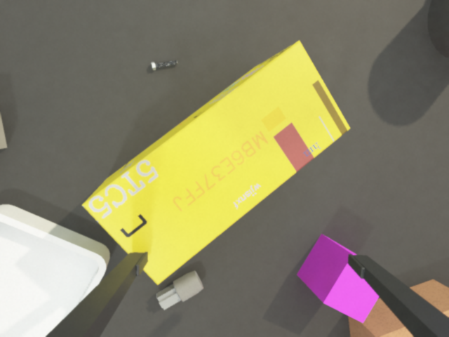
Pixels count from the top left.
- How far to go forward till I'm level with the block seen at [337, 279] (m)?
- Close to 0.065 meters.
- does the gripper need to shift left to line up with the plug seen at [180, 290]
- yes
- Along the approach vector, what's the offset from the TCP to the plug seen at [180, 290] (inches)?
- The plug seen at [180, 290] is 2.6 inches ahead.
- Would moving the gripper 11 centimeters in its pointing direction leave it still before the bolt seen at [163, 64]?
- no
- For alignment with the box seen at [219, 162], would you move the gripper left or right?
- For the box seen at [219, 162], it's left.
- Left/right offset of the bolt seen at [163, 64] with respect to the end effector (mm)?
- About 54 millimeters left, I think.
